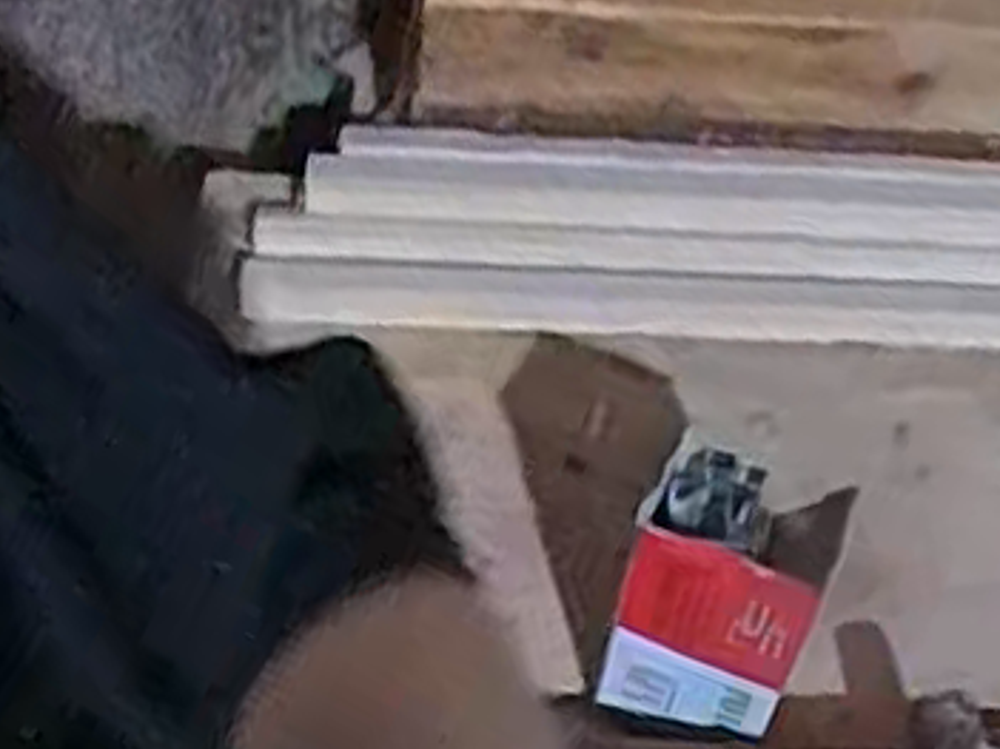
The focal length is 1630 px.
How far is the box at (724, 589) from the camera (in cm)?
57.8
